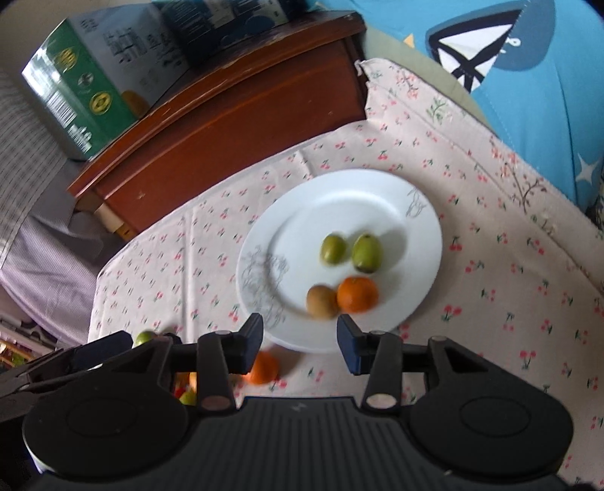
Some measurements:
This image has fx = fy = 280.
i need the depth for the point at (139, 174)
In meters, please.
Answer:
About 0.363 m.
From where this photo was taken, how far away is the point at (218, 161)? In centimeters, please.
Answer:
About 38.9 cm.
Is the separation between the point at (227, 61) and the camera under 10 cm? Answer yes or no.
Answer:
No.
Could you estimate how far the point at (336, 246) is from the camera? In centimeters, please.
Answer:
About 25.3 cm.
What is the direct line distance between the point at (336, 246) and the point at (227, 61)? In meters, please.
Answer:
About 0.267 m.
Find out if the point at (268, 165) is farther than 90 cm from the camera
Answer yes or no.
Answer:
No.
